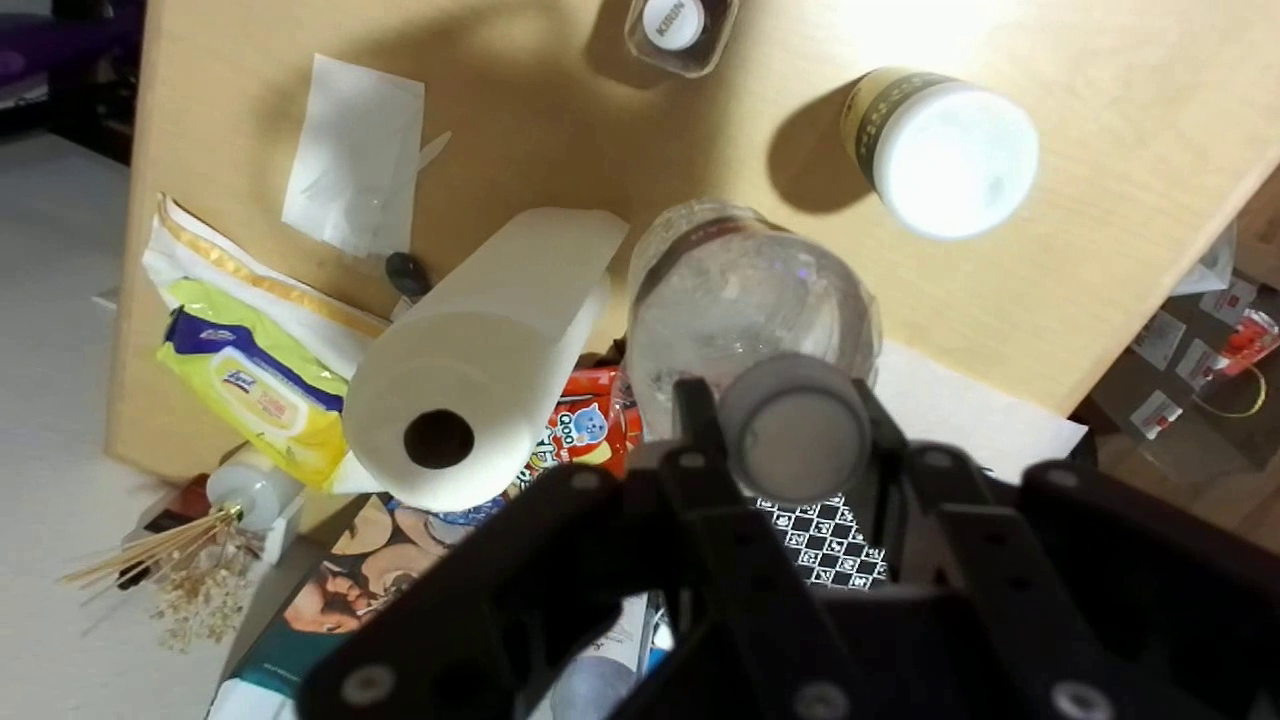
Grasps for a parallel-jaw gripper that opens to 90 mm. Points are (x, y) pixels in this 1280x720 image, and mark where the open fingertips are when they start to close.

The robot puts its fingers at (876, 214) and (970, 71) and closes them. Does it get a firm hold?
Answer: Yes

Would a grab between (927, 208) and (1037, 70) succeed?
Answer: No

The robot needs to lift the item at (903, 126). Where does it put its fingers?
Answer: [[893, 224], [976, 76]]

